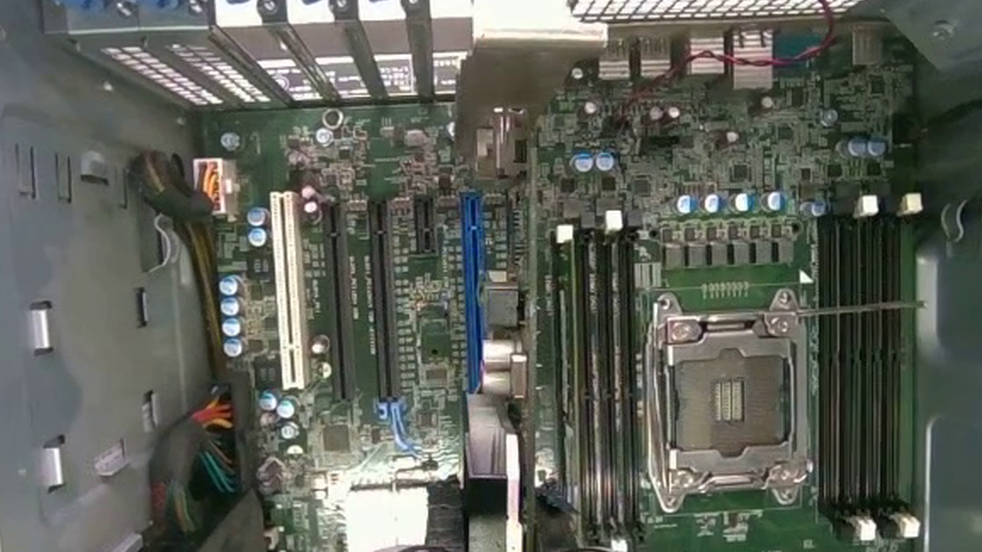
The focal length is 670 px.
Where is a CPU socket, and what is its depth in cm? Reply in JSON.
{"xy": [728, 372], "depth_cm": 30.8}
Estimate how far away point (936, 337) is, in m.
0.302
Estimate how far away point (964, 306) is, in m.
0.285
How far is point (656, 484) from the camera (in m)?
0.312
